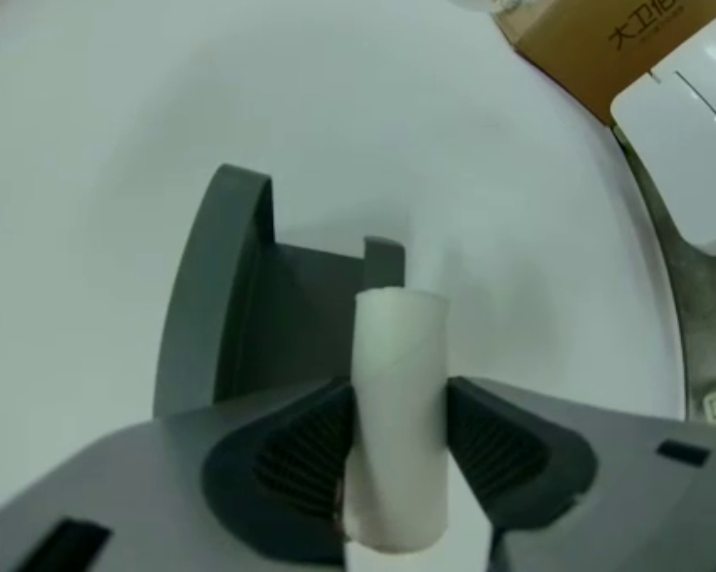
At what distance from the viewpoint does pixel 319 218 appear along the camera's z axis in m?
0.198

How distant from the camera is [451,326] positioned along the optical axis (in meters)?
0.203

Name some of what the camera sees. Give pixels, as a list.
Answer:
- old cardboard tube (399, 329)

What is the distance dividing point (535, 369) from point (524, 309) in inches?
2.51

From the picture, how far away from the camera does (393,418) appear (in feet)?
0.305

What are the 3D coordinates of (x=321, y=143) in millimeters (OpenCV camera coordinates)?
(-37, -128, 210)

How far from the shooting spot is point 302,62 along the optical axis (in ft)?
0.740

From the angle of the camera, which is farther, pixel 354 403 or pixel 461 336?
pixel 461 336

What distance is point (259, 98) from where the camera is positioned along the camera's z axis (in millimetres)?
207

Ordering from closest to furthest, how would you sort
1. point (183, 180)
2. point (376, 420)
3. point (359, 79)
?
point (376, 420)
point (183, 180)
point (359, 79)

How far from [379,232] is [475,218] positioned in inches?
4.19

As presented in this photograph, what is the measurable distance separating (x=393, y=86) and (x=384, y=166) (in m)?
0.131

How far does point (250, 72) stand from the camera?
211 millimetres

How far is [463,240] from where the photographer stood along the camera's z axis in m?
0.222

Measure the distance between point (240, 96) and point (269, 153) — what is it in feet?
0.266

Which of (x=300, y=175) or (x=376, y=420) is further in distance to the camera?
(x=300, y=175)

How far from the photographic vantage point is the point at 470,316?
20.9cm

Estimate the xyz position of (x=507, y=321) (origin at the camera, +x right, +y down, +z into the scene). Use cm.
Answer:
(14.1, 3.7, 21.7)
